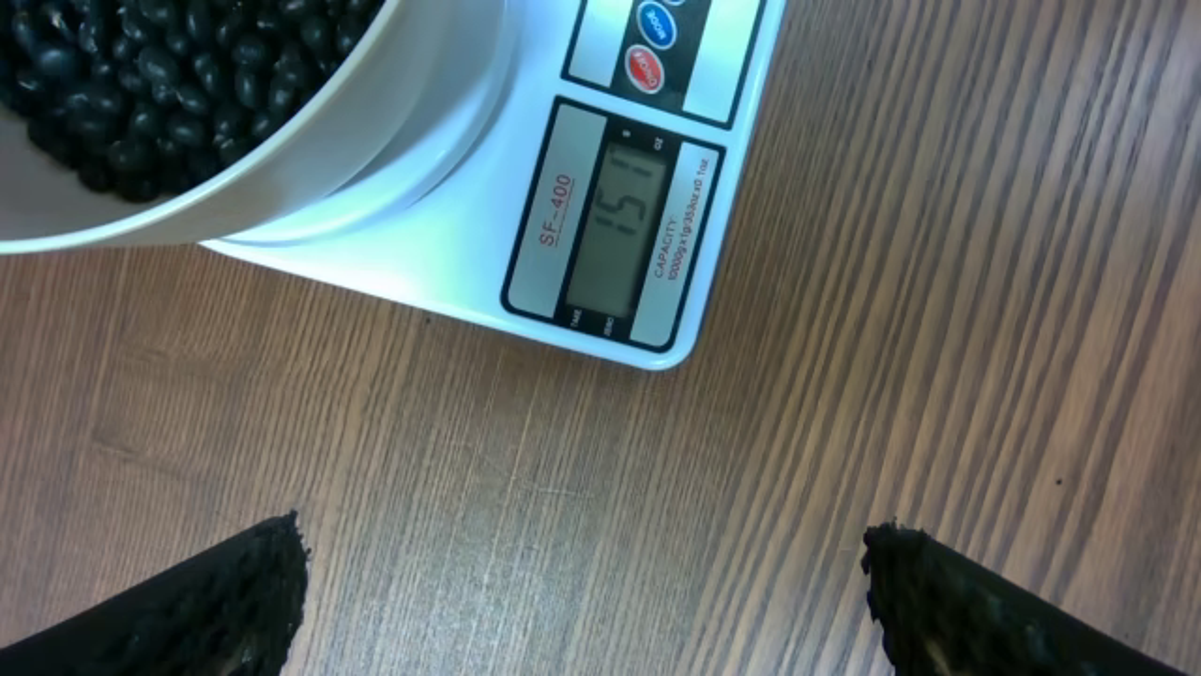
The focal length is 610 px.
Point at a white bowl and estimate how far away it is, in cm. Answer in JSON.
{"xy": [327, 124], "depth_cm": 11.0}
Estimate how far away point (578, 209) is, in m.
0.187
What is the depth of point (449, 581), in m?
0.207
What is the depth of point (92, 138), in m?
0.155
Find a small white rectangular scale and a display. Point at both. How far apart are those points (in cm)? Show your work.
Small white rectangular scale: pixel (556, 245), depth: about 18.7 cm
Display: pixel (620, 226), depth: about 18.8 cm
Gap in the image plane: about 2.0 cm
Depth gap = 18.8 - 18.7 = 0.1 cm
Total distance = sqrt(gap in the image plane^2 + depth gap^2) = sqrt(2.0^2 + 0.1^2) = 2.0 cm
